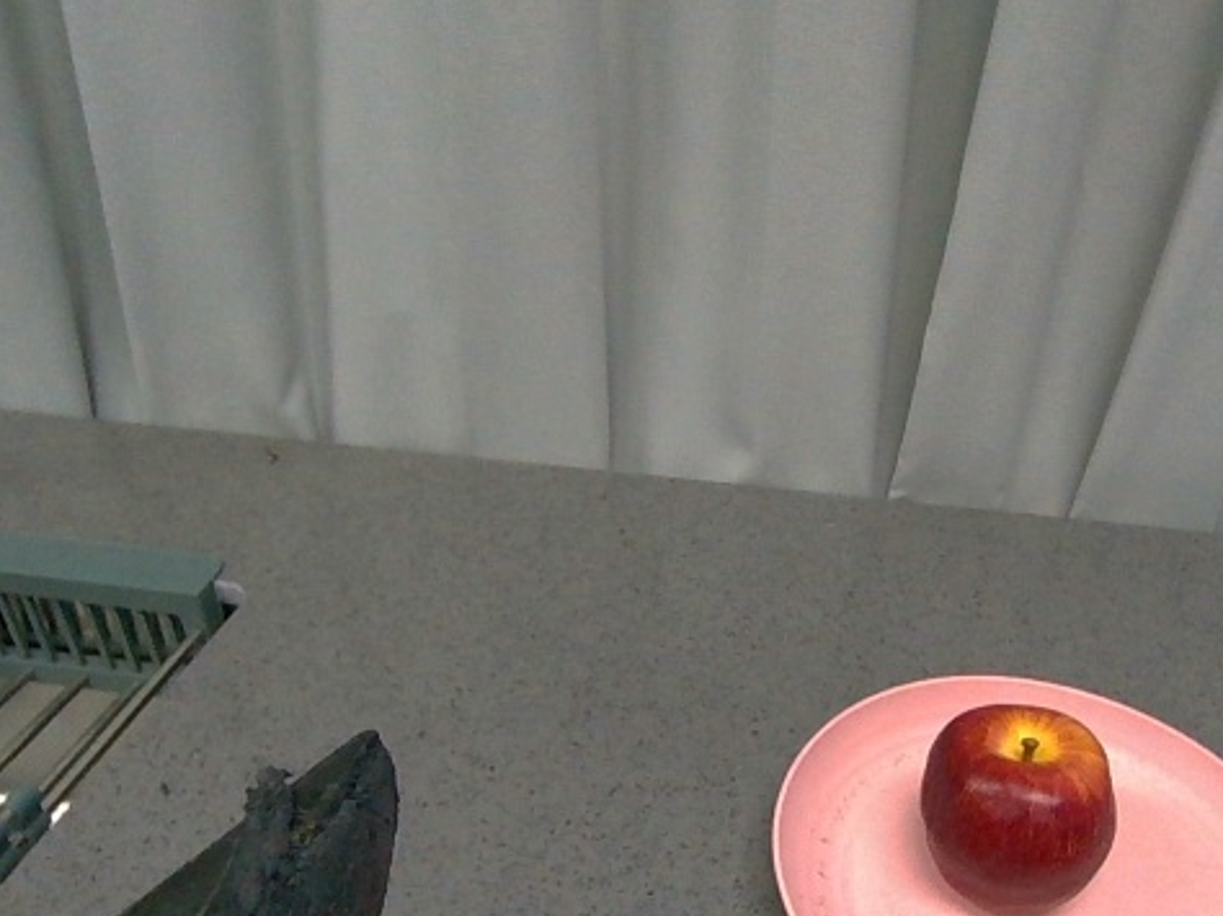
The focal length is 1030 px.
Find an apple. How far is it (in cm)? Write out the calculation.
Location: (1015, 783)
Edges: (922, 811), (1115, 811)
Size in pixels = 1115 − 922 = 193 px
Real size ≈ 7.4 cm
Distance from the camera = focal length × real size ÷ size in pixels = 1030 × 7.4 ÷ 193 = 39.5 cm
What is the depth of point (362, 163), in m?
0.662
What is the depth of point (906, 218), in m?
0.654
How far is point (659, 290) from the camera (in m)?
0.695
